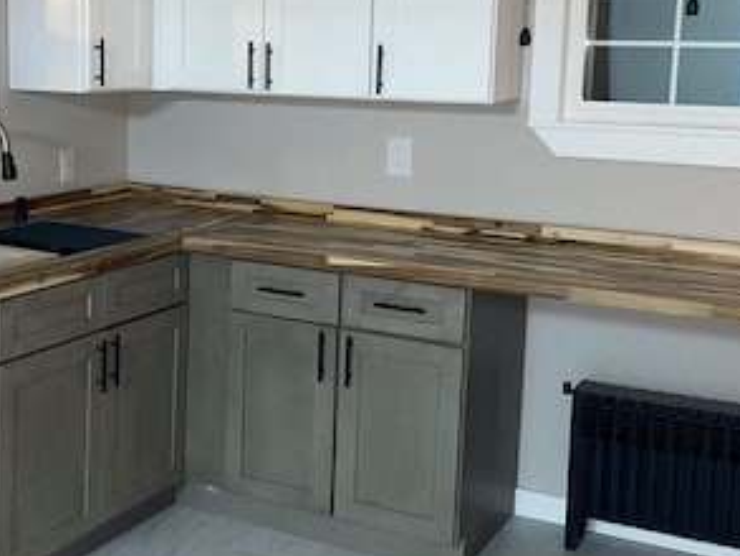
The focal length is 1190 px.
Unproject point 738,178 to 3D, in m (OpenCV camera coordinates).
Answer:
(1.05, -0.29, 3.56)

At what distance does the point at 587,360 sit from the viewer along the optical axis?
383cm

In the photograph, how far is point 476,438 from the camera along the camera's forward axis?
139 inches

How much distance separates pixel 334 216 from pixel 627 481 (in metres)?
1.26

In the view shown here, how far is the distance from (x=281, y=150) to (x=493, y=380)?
113 cm

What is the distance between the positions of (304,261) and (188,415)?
2.25 ft

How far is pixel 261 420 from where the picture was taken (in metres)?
3.67

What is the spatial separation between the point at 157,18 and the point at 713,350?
2037 mm

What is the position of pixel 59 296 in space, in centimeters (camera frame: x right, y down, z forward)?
(-83, 5, 312)

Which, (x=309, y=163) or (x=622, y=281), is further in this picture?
(x=309, y=163)

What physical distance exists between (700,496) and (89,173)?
2.27m

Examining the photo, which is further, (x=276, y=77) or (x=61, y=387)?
(x=276, y=77)

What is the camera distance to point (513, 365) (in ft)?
12.5

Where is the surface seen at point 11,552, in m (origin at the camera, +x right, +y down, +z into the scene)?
(-0.94, 0.72, 3.07)

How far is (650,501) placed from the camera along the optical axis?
369cm

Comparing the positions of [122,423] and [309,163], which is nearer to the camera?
[122,423]

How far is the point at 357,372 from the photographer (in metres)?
3.50

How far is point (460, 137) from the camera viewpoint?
12.7ft

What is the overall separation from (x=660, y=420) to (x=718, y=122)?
88 cm

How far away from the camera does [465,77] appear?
3546mm

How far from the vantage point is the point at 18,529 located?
122 inches
